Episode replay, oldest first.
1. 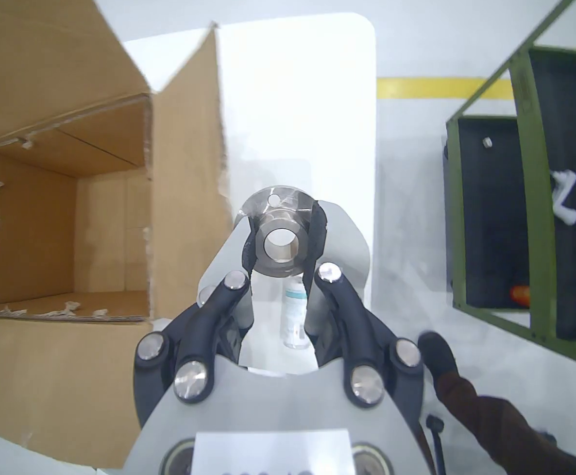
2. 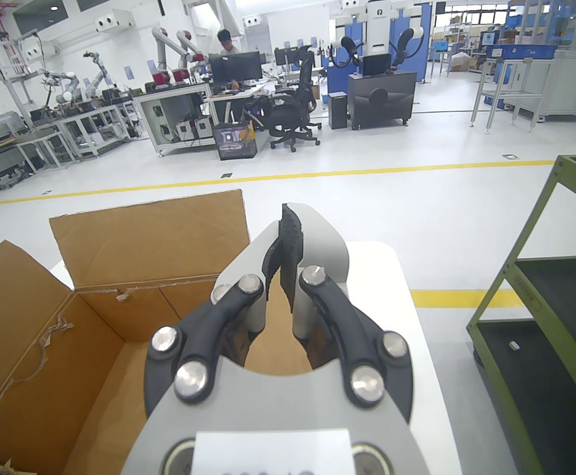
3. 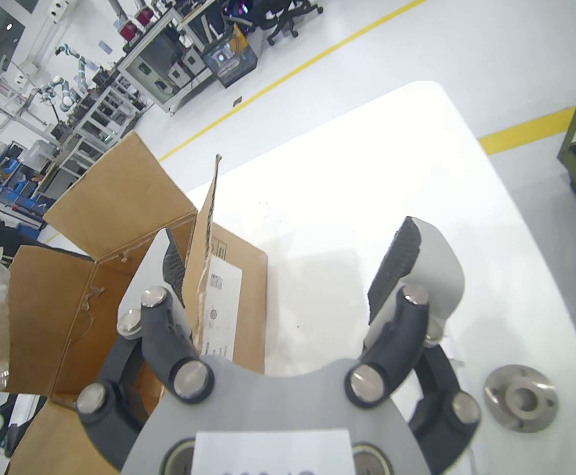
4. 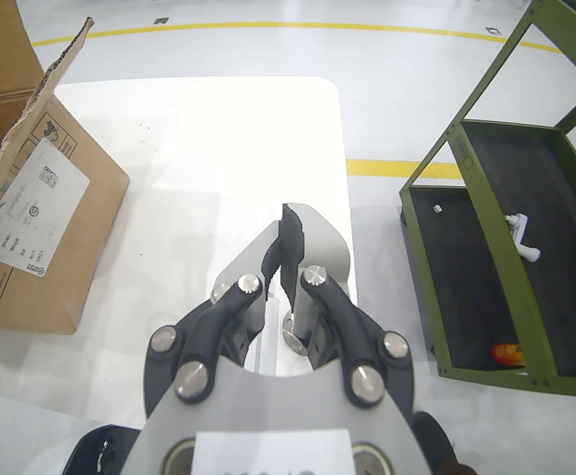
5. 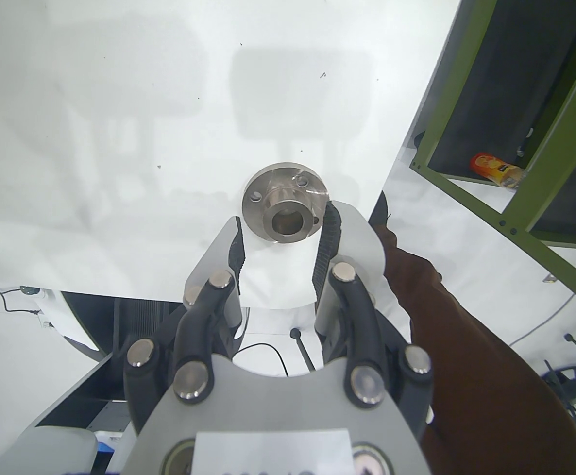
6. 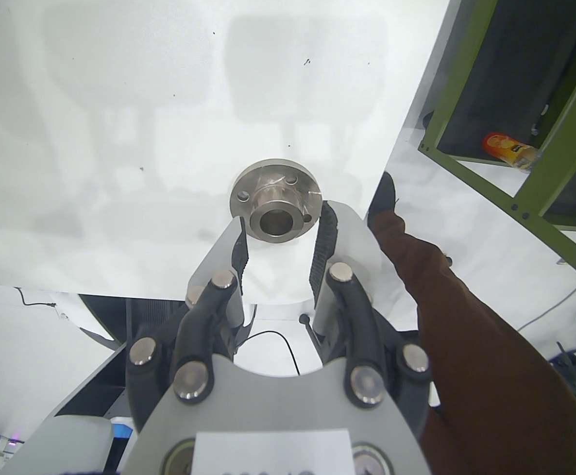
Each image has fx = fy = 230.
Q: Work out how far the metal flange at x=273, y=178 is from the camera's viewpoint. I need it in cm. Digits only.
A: 13.1
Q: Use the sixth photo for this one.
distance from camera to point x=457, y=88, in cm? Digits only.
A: 51.1
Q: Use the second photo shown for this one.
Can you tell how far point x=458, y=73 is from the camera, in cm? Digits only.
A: 524.5
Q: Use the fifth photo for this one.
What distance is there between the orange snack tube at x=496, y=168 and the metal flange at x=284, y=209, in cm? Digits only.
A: 78.2
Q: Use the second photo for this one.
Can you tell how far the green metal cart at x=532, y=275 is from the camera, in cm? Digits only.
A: 62.0
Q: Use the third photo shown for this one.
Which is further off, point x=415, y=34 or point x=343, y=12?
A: point x=343, y=12
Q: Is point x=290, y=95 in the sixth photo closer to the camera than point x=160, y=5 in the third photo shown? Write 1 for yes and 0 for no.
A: 1
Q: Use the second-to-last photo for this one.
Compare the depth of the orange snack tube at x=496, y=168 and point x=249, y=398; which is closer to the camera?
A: point x=249, y=398
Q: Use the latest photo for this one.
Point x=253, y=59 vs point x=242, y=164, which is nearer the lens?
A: point x=253, y=59
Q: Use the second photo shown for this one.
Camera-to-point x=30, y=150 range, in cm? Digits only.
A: 371.3
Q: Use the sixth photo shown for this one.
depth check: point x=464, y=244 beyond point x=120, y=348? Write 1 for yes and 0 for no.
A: 1
